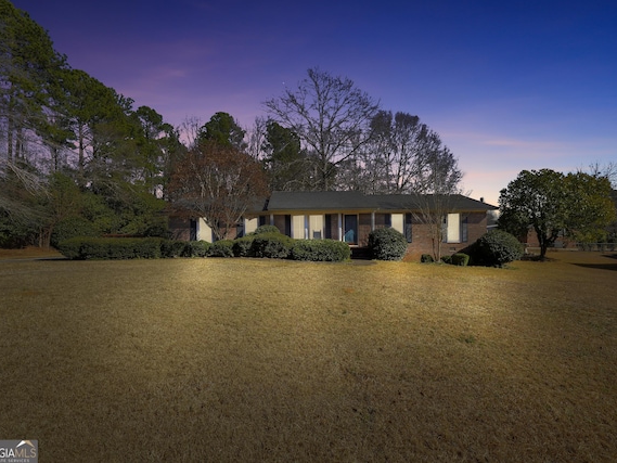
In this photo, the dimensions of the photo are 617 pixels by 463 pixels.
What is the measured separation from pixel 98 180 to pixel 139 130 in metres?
9.32

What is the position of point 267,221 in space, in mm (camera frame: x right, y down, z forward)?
(-2711, -655, 23933)

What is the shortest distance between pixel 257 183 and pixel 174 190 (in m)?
5.19

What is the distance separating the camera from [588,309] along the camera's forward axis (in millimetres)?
7653

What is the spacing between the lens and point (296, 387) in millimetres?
4168

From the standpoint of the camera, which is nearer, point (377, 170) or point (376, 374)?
point (376, 374)

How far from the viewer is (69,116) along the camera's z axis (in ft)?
89.2

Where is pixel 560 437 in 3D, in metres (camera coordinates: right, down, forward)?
(2.31, 1.89, 3.27)

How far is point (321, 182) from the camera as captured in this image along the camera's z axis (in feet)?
113

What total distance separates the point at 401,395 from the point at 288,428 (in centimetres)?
136

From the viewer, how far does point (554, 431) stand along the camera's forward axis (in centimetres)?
337

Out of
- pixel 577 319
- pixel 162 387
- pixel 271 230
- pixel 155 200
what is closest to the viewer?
pixel 162 387

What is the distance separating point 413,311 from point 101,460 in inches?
219

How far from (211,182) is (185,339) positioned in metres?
16.2

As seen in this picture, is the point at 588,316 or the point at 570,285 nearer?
the point at 588,316

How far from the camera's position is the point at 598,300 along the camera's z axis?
859 cm

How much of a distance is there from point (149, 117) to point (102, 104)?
8.71m

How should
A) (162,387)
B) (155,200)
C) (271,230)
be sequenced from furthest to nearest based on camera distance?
(155,200)
(271,230)
(162,387)

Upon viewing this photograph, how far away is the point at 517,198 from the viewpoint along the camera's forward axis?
24.6m

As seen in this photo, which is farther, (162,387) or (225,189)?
(225,189)

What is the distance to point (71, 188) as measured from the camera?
23.6 meters

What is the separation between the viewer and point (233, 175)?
68.7ft

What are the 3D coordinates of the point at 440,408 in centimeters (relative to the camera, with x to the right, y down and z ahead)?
(137, 183, 373)
